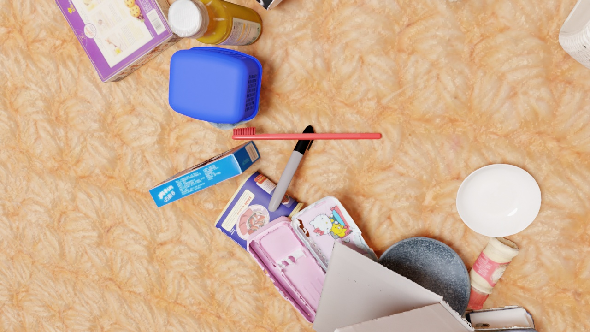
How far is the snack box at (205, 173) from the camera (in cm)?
63.9
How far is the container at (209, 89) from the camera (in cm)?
55.5
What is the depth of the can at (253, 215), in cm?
65.5
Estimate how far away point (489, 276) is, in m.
0.577
